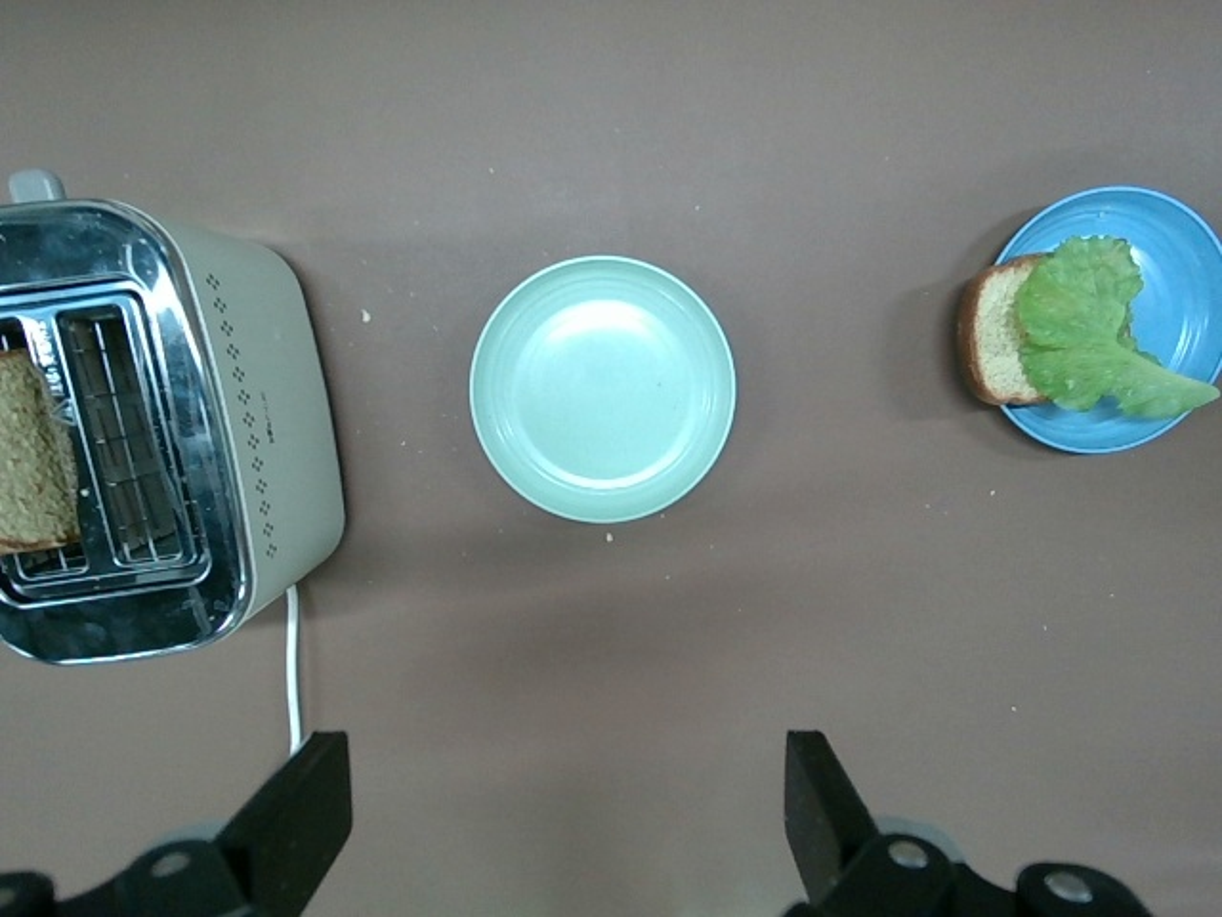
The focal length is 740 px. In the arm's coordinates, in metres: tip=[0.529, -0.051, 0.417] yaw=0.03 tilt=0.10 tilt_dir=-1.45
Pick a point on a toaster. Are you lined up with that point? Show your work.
Toaster: pixel (167, 335)
Where the gripper would land: (598, 445)
Offset right in the picture ≈ -0.221 m
Offset up in the picture ≈ 0.092 m
Picture right, in the arm's axes = (cos(yaw), sin(yaw)) = (cos(0.03), sin(0.03)) = (1.000, 0.030)
Picture up, in the arm's axes = (-sin(yaw), cos(yaw)) = (-0.030, 1.000)
Move = offset right × picture right + offset up × picture up = -0.221 × (1.000, 0.030) + 0.092 × (-0.030, 1.000) = (-0.224, 0.085) m
Goal = tip + move = (0.529, -0.051) + (-0.224, 0.085) = (0.305, 0.034) m
Length of the move = √((-0.224)² + 0.085²) = 0.240 m
Lined up (within 0.02 m)? 0.240 ≥ 0.02, so no
